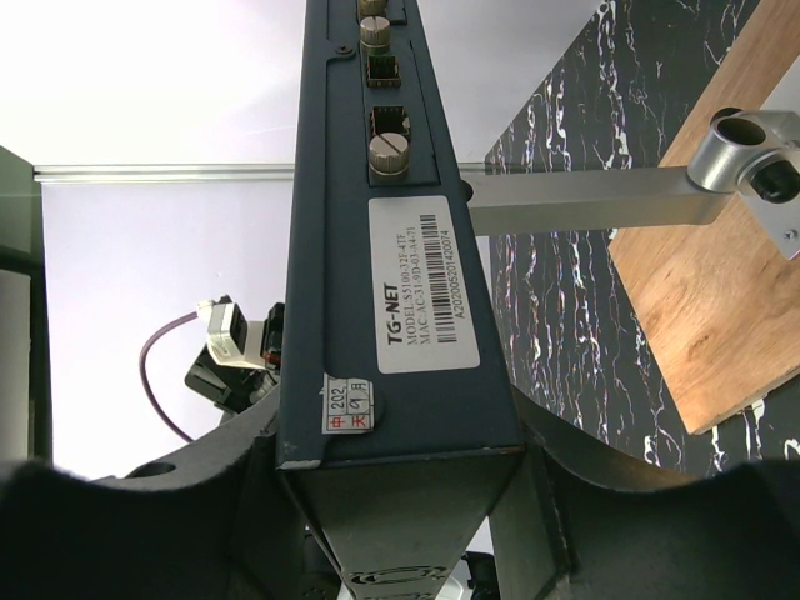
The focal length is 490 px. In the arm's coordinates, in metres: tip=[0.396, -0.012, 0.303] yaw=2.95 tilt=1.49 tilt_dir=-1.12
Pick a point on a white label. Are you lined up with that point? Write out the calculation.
White label: pixel (423, 318)
Where the gripper would land, going straight down: right of the picture
Error right in the picture ≈ 0.048 m, ignoring height (the point only appears left of the landing spot because of the viewpoint)
Error up in the picture ≈ 0.014 m
Picture right, in the arm's axes = (cos(yaw), sin(yaw)) = (cos(2.95), sin(2.95)) = (-0.982, 0.190)
Picture up, in the arm's axes = (-sin(yaw), cos(yaw)) = (-0.190, -0.982)
Move = error right × picture right + error up × picture up = 0.048 × (-0.982, 0.190) + 0.014 × (-0.190, -0.982) = (-0.050, -0.005) m
New position = tip + move = (0.396, -0.012) + (-0.050, -0.005) = (0.346, -0.017) m
Distance to move = √((-0.050)² + (-0.005)²) = 0.050 m
Lined up (within 0.02 m)? 0.050 ≥ 0.02, so no
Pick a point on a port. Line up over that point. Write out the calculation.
Port: pixel (381, 65)
Where the gripper would land, going straight down: right of the picture
Error right in the picture ≈ -0.005 m
Error up in the picture ≈ 0.097 m
Picture right, in the arm's axes = (cos(yaw), sin(yaw)) = (cos(2.95), sin(2.95)) = (-0.982, 0.190)
Picture up, in the arm's axes = (-sin(yaw), cos(yaw)) = (-0.190, -0.982)
Move = error right × picture right + error up × picture up = -0.005 × (-0.982, 0.190) + 0.097 × (-0.190, -0.982) = (-0.014, -0.096) m
New position = tip + move = (0.396, -0.012) + (-0.014, -0.096) = (0.382, -0.108) m
Distance to move = √((-0.014)² + (-0.096)²) = 0.097 m
Already lined up (within 0.02 m)? 0.097 ≥ 0.02, so no
